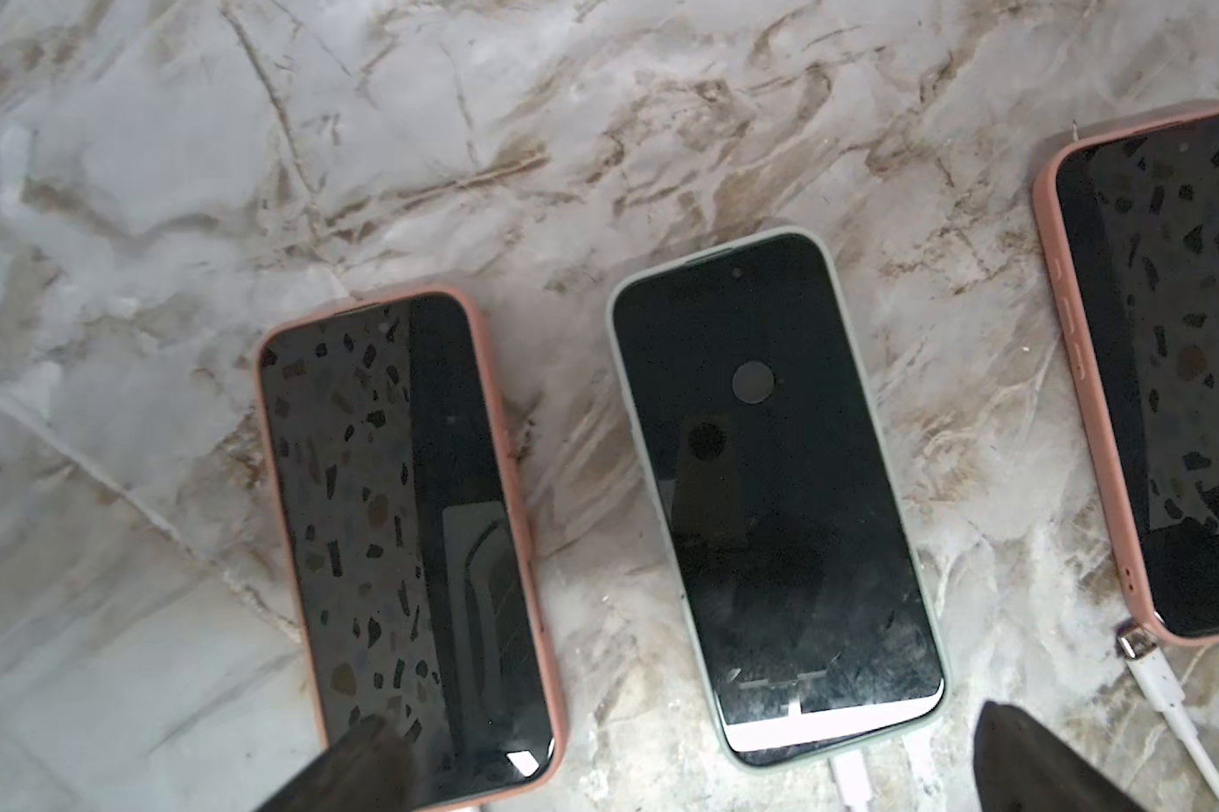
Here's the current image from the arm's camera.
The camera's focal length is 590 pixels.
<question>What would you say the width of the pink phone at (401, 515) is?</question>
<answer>about 7.3 centimeters</answer>
